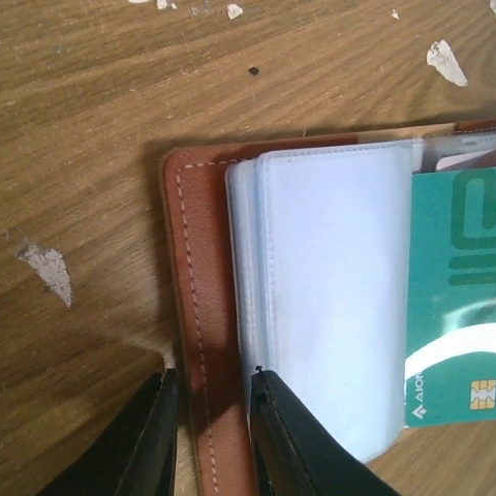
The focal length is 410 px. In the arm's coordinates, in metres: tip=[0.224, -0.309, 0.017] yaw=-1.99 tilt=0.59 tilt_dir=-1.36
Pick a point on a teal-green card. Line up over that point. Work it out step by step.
Teal-green card: at (474, 359)
Spot straight below the gripper: (208, 393)
Gap right in the image: about 0.086 m
Gap up in the image: about -0.004 m
Image right, in the arm's axes = (cos(yaw), sin(yaw)) = (cos(-1.99), sin(-1.99)) = (-0.407, -0.913)
Image up, in the arm's axes = (-sin(yaw), cos(yaw)) = (0.913, -0.407)
Move = gap right * image right + gap up * image up = 0.086 * (-0.407, -0.913) + (-0.004) * (0.913, -0.407) = (-0.039, -0.077) m
Goal = tip + move = (0.224, -0.309) + (-0.039, -0.077) = (0.185, -0.386) m
Length of the move = sqrt((-0.039)^2 + (-0.077)^2) = 0.086 m
Lined up before the move (within 0.02 m)? 0.086 >= 0.02, so no
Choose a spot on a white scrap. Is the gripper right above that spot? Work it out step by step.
White scrap: at (440, 54)
Spot straight below the gripper: (208, 393)
Gap right in the image: about 0.086 m
Gap up in the image: about 0.092 m
Image right, in the arm's axes = (cos(yaw), sin(yaw)) = (cos(-1.99), sin(-1.99)) = (-0.407, -0.913)
Image up, in the arm's axes = (-sin(yaw), cos(yaw)) = (0.913, -0.407)
Move = gap right * image right + gap up * image up = 0.086 * (-0.407, -0.913) + 0.092 * (0.913, -0.407) = (0.049, -0.116) m
Goal = tip + move = (0.224, -0.309) + (0.049, -0.116) = (0.273, -0.425) m
Length of the move = sqrt(0.049^2 + (-0.116)^2) = 0.126 m
Lined up (within 0.02 m)? 0.126 >= 0.02, so no
